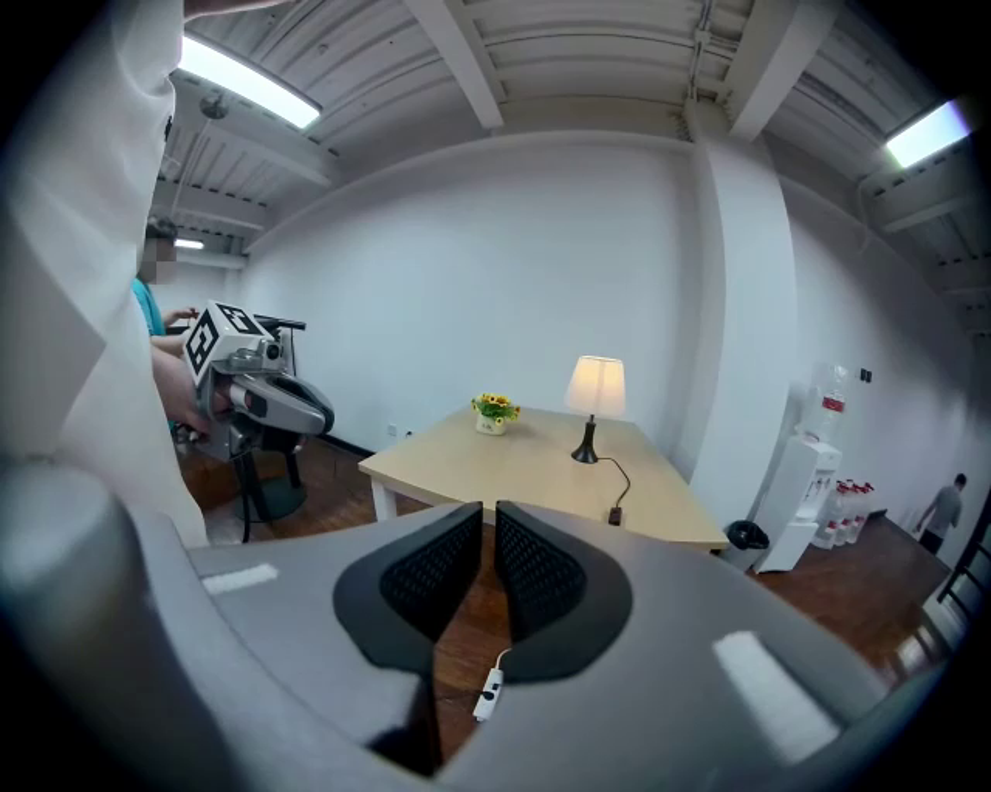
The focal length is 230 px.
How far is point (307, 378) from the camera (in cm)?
214.1
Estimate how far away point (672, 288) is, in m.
1.08
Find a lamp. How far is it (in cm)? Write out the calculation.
Pixel: (596, 392)
Opposite edges: (572, 409), (623, 409)
Size in pixels = 623 − 572 = 51 px
Real size ≈ 15.9 cm
Depth = focal length × real size / size in pixels = 230 × 15.9 / 51 = 71.7 cm
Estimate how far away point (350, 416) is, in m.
2.00
